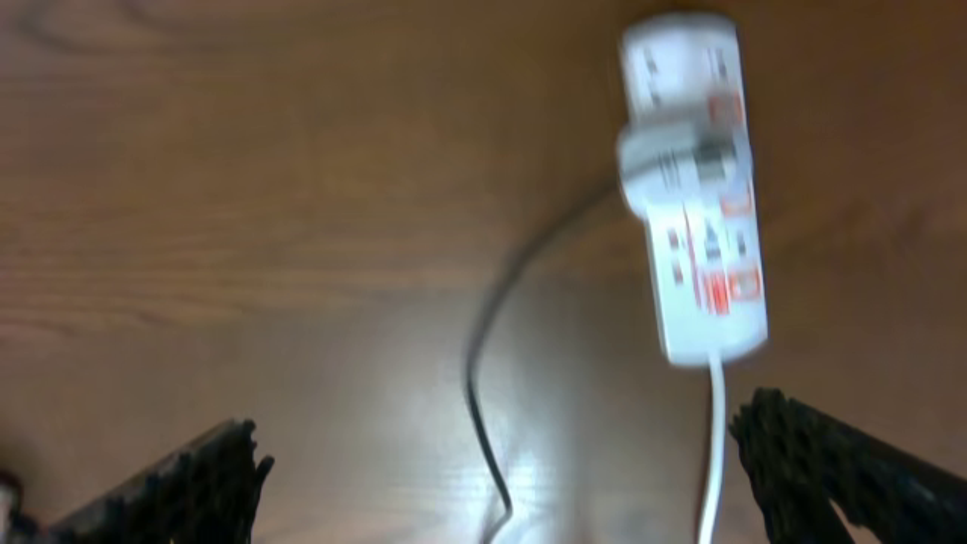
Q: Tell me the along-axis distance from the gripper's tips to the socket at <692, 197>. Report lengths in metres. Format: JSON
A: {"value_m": 0.191}
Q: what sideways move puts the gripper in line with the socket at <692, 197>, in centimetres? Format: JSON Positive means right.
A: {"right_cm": 11.7}
